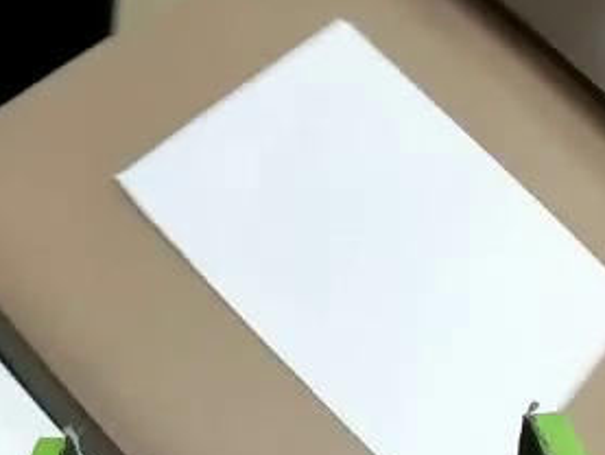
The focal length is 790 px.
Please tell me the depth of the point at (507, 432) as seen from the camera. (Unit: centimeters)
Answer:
46.5cm
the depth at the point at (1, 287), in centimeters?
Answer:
43.6cm
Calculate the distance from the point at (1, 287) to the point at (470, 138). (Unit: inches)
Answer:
13.1in
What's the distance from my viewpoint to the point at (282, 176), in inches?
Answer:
19.9in
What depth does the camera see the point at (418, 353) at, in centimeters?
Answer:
47.4cm
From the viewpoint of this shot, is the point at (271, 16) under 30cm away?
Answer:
no
